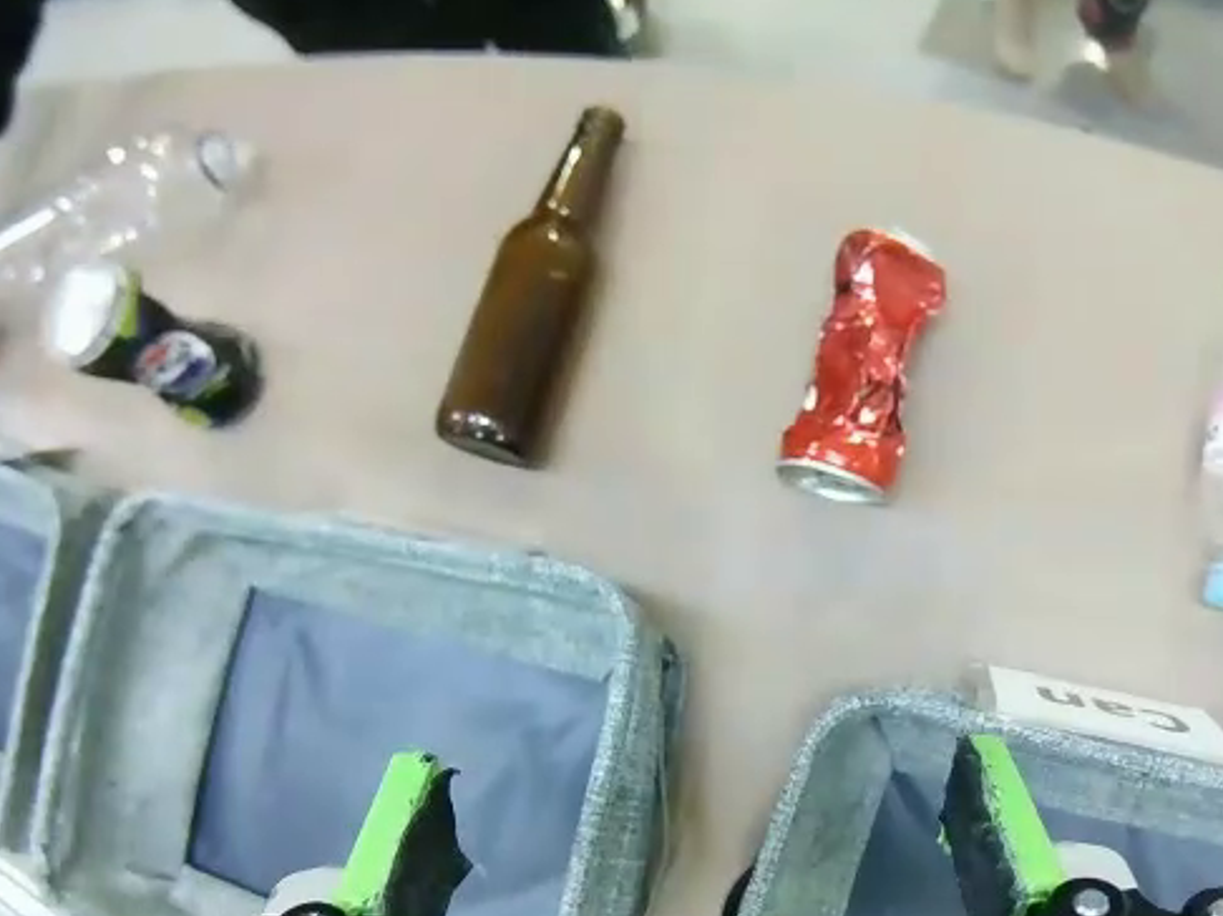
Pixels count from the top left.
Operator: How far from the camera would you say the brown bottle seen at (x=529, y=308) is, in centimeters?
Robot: Roughly 42.6 centimeters.
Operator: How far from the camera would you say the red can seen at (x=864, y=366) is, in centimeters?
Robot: Roughly 39.3 centimeters.
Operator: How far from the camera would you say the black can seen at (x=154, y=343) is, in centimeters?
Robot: Roughly 42.0 centimeters.
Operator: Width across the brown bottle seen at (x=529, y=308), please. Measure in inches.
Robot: Roughly 2.0 inches.
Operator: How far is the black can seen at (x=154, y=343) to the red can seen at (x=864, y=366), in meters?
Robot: Roughly 0.358 meters.
